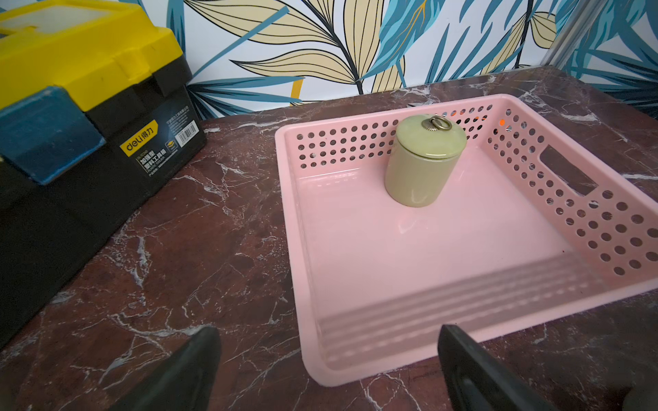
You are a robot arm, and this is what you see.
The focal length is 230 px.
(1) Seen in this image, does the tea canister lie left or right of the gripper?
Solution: right
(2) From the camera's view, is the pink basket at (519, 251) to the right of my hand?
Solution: Yes
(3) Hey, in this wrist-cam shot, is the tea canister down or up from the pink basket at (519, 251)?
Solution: up
